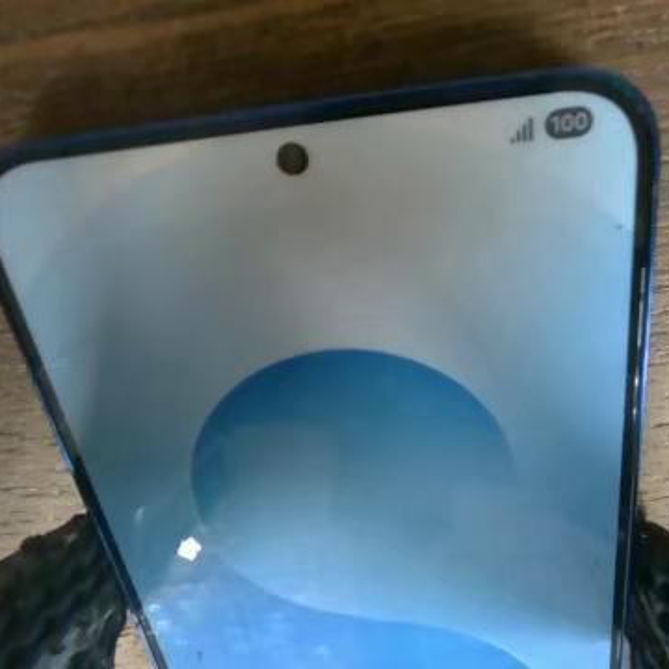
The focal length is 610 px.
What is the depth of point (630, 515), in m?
0.08
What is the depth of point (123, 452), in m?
0.08
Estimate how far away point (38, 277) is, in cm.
7.0
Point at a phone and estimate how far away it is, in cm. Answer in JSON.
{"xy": [322, 287], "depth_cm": 6.9}
